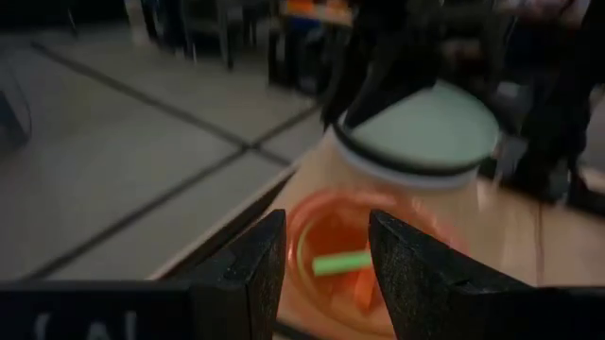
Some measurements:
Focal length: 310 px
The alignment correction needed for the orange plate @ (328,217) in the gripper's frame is 11 millimeters to the right and 80 millimeters down.
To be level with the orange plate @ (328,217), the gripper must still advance 155 millimeters.
